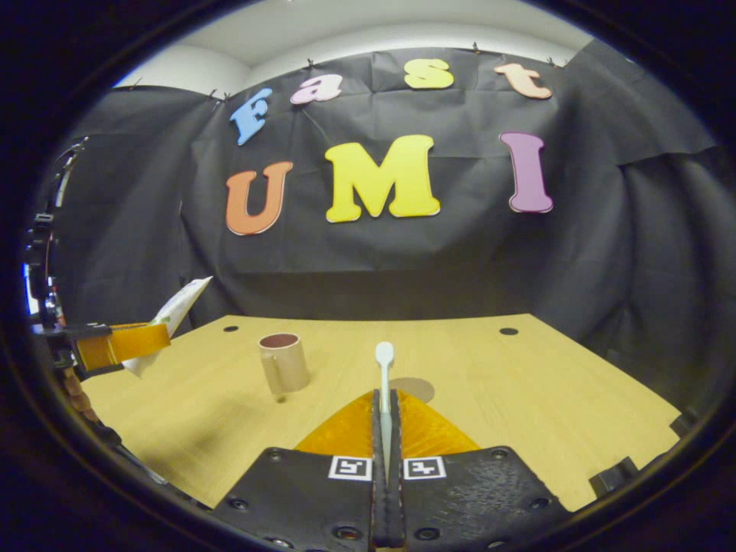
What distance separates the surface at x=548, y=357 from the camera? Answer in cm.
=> Its depth is about 38.8 cm.
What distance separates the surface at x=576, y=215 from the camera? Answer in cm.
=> Its depth is about 54.7 cm.
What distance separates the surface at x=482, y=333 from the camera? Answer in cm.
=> Its depth is about 59.2 cm.
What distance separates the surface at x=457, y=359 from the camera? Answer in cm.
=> Its depth is about 45.9 cm.
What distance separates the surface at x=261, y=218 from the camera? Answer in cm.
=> Its depth is about 83.9 cm.
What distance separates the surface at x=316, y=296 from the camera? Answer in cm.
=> Its depth is about 81.9 cm.
